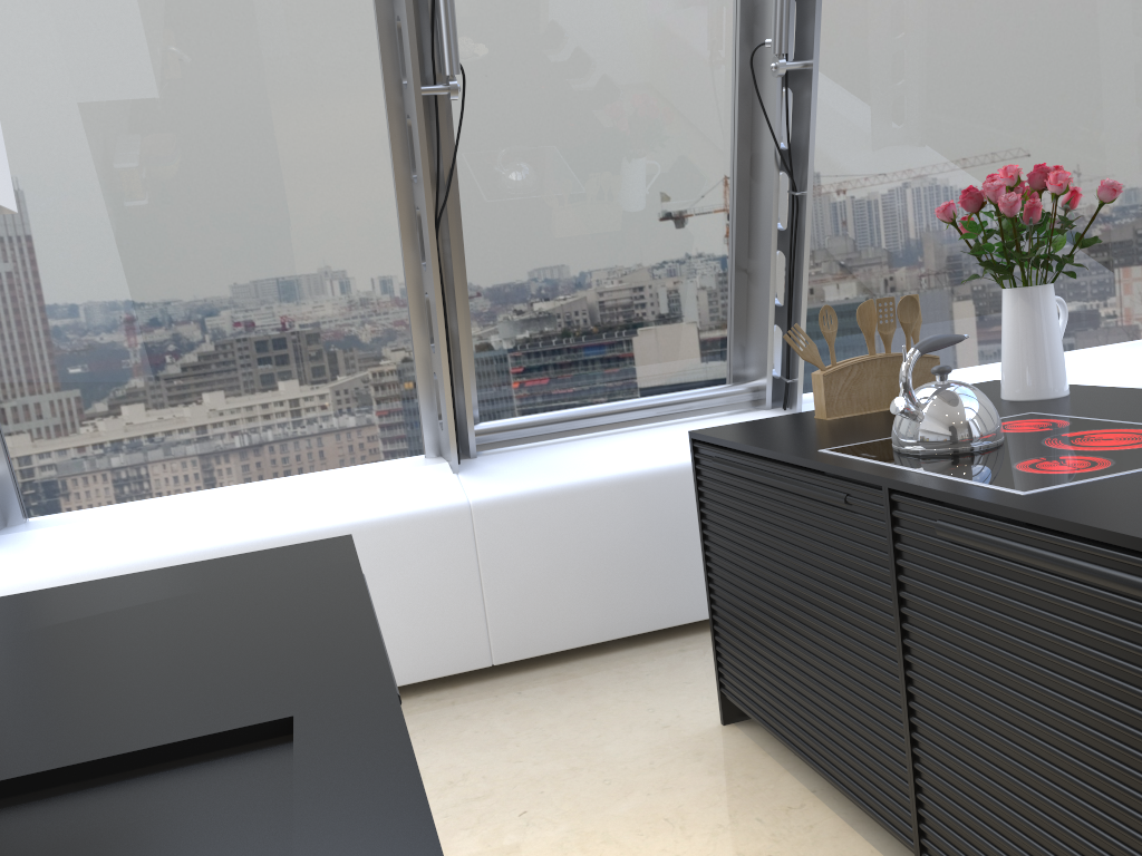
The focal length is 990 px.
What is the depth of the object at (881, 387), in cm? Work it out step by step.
Opposite edges: (811, 383), (940, 362)
Real span ≈ 35.5 cm
Span in the image = √((940 − 811)² + (383 − 362)²) = 131 px
Distance from the camera = focal length × real span ÷ span in the image = 990 × 35.5 ÷ 131 = 268.3 cm
